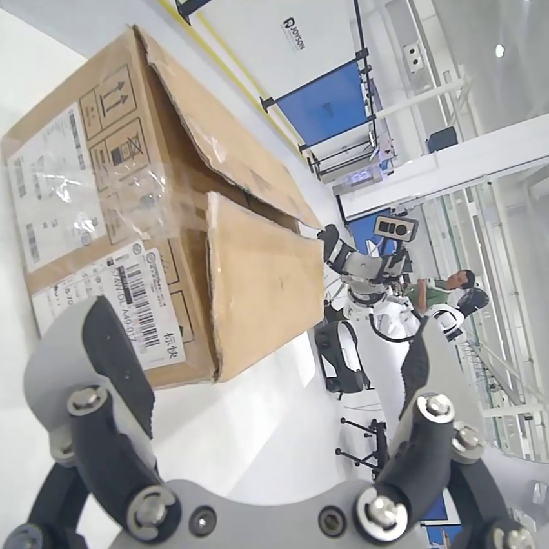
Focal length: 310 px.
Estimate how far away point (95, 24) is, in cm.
125.4
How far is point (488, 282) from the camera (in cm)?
720.0
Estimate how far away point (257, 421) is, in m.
0.549
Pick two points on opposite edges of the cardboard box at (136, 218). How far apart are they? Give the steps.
Physical span: about 26.2 cm
Endpoints: (38, 105), (258, 359)
Span in pixels = sqrt((258 - 38)^2 + (359 - 105)^2) = 336 px
